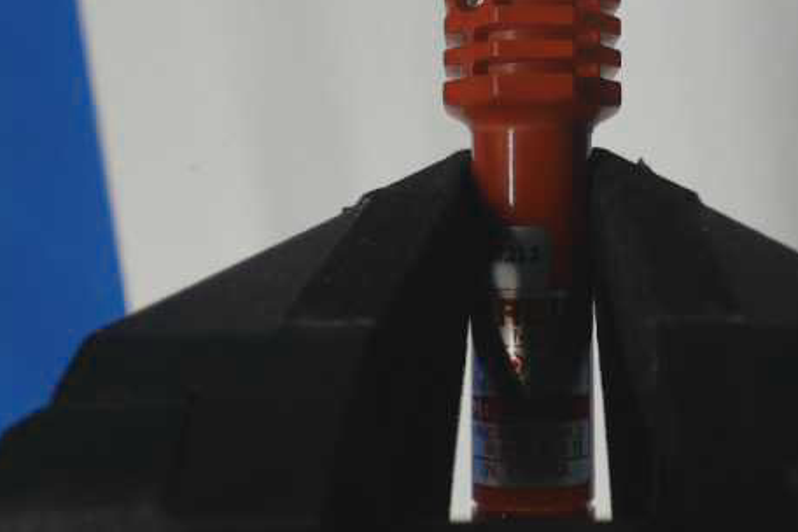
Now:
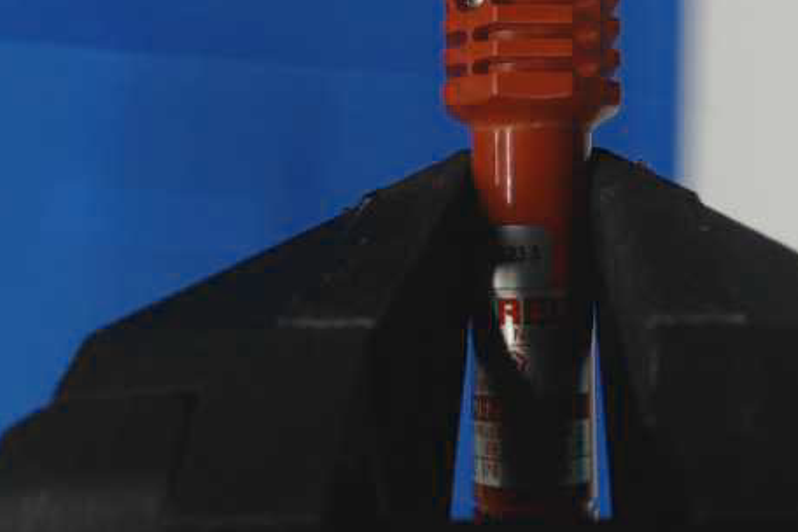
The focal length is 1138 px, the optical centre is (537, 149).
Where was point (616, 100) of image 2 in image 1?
moved
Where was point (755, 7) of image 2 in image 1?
out of view
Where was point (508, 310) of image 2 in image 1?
moved
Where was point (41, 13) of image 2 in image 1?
out of view
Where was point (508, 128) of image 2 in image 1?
moved
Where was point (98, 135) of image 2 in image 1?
out of view
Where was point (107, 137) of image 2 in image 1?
out of view
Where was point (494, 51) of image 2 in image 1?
moved
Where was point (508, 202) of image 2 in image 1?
moved
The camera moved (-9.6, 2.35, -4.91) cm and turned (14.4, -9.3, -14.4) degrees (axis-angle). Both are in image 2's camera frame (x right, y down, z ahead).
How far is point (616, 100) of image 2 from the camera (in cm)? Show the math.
Same point in image 1: it moved, so can't triangulate
Estimated depth ≈ 15.2 cm
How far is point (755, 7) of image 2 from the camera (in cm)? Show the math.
Same point in image 1: out of view, so can't triangulate
Estimated depth ≈ 32.9 cm
